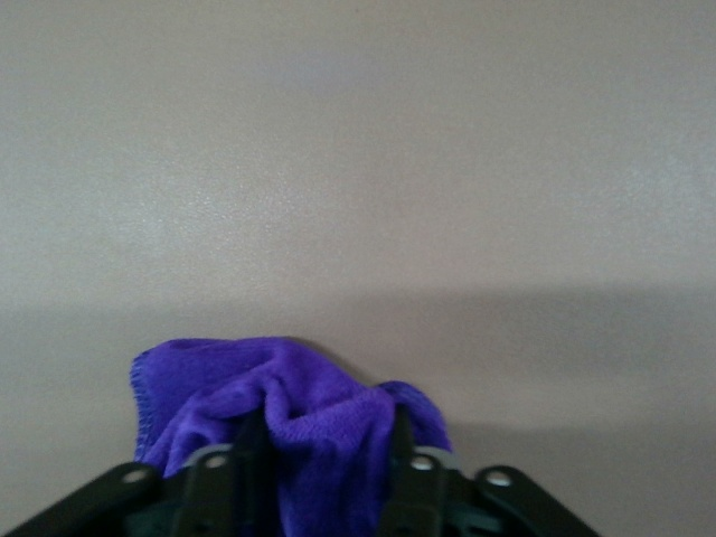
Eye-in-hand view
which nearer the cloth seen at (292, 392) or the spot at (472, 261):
cloth seen at (292, 392)
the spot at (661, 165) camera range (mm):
147
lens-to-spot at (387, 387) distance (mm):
148
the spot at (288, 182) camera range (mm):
156
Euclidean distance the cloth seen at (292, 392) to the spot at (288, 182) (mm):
73
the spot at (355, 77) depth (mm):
154
